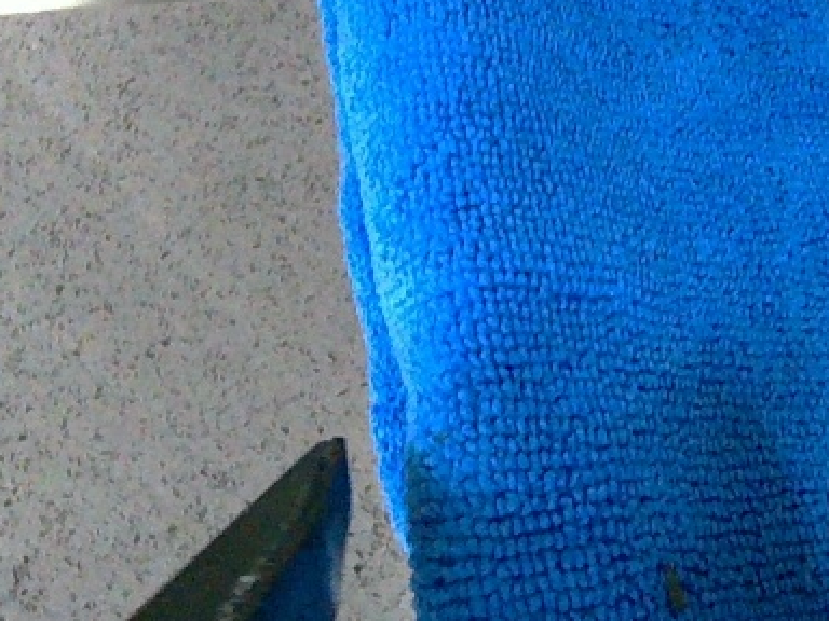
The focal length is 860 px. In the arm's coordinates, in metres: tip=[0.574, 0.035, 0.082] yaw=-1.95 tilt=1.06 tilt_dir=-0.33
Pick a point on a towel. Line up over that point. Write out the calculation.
Towel: at (614, 305)
Going straight down, the gripper lands at: (577, 477)
Error right in the picture ≈ 0.006 m
Error up in the picture ≈ 0.024 m
Picture right, in the arm's axes = (cos(yaw), sin(yaw)) = (cos(-1.95), sin(-1.95)) = (-0.370, -0.929)
Picture up, in the arm's axes = (-sin(yaw), cos(yaw)) = (0.929, -0.370)
Move = error right × picture right + error up × picture up = 0.006 × (-0.370, -0.929) + 0.024 × (0.929, -0.370) = (0.020, -0.014) m
Target = tip + move = (0.574, 0.035) + (0.020, -0.014) = (0.594, 0.021) m
Distance to move = √(0.020² + (-0.014)²) = 0.024 m
Lined up to begin with (within 0.02 m)? 0.024 ≥ 0.02, so no
